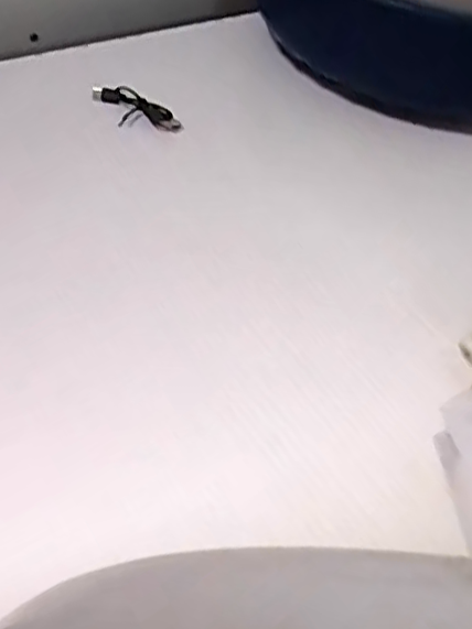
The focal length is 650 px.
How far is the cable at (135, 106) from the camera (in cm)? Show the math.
Opposite edges: (93, 87), (175, 131)
Physical span ~ 6.7 cm
Span in the image = sqrt((175 - 93)**2 + (131 - 87)**2) = 93 px
Distance = focal length * physical span / span in the image = 650 * 6.7 / 93 = 46.8 cm
